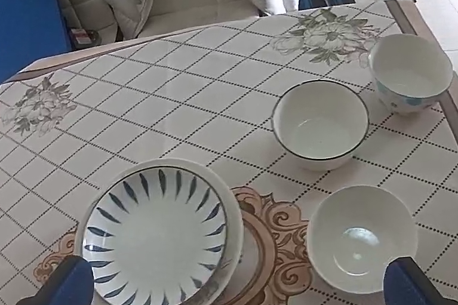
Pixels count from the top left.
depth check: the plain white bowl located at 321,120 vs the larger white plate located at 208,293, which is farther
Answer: the plain white bowl
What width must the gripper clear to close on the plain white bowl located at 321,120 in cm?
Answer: 11.0 cm
